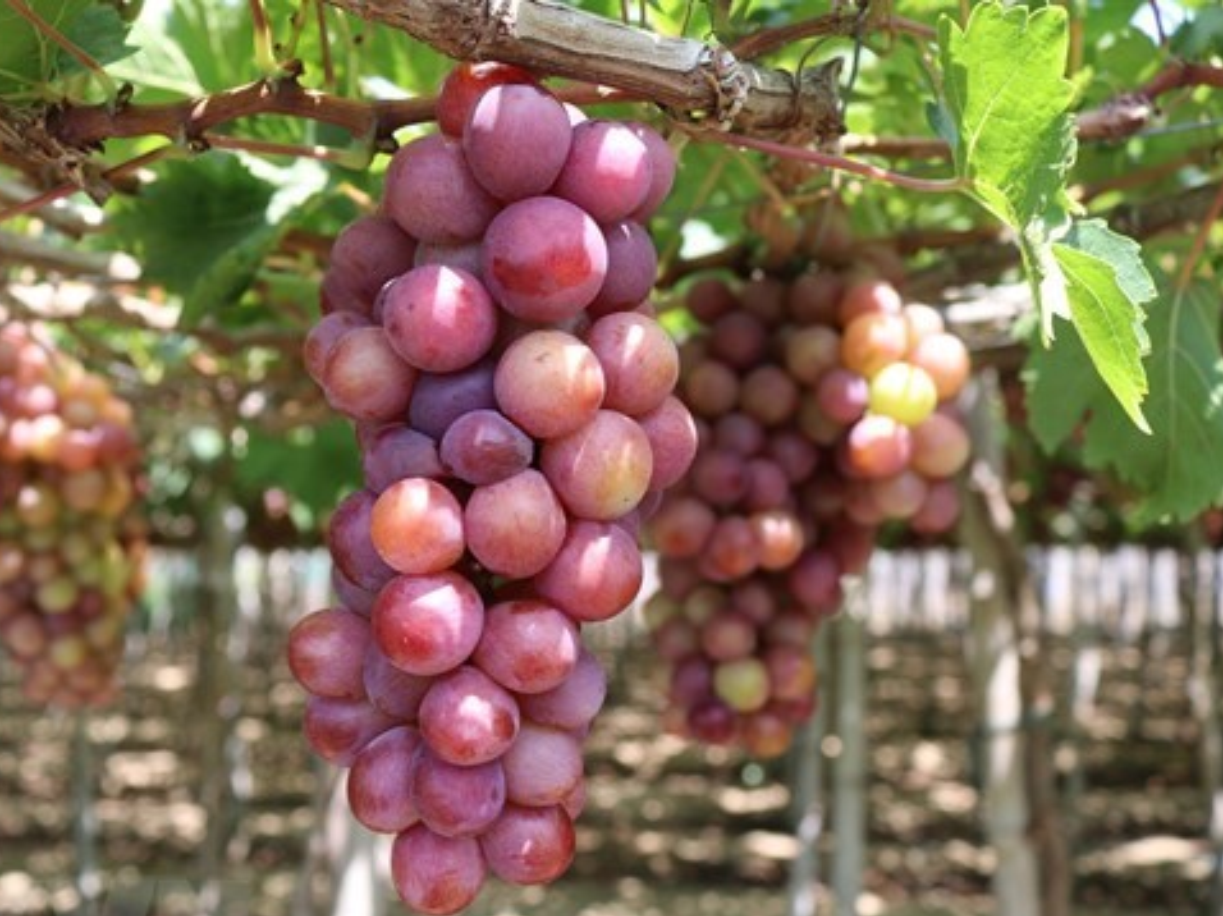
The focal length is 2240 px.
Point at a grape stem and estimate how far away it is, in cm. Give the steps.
Position in the image: (837, 162)
Edge pixels: (702, 131), (965, 188)
Apparent size = √((965 - 702)² + (188 - 131)²) = 269 px
Actual size ≈ 6.1 cm
Depth = focal length × actual size / apparent size = 2240 × 6.1 / 269 = 50.8 cm
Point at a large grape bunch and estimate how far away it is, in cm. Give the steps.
Position in the image: (489, 479)
Edge pixels: (443, 909), (528, 80)
Apparent size = √((528 - 443)² + (909 - 80)²) = 833 px
Actual size ≈ 17.9 cm
Depth = focal length × actual size / apparent size = 2240 × 17.9 / 833 = 48.1 cm
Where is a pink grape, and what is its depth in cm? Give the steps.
Position in the image: (543, 259)
Edge pixels: (507, 205), (579, 310)
Apparent size = √((579 - 507)² + (310 - 205)²) = 127 px
Actual size ≈ 2.7 cm
Depth = focal length × actual size / apparent size = 2240 × 2.7 / 127 = 47.6 cm
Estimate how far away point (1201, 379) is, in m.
0.703
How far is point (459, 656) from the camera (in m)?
0.469
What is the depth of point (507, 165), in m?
0.477
